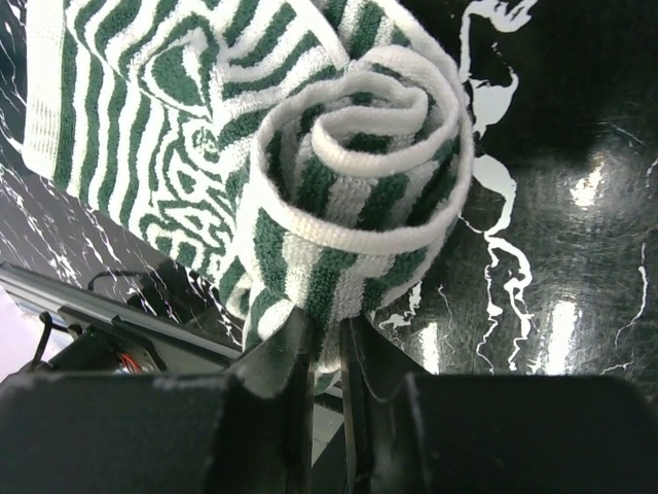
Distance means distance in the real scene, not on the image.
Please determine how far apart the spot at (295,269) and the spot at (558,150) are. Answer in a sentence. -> distance from the spot at (295,269) to the spot at (558,150) is roughly 10.2cm
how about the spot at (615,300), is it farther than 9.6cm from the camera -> yes
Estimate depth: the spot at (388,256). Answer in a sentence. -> In this image, the depth of the spot at (388,256) is roughly 11.3cm.
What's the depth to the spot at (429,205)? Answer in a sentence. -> The depth of the spot at (429,205) is 11.8cm.
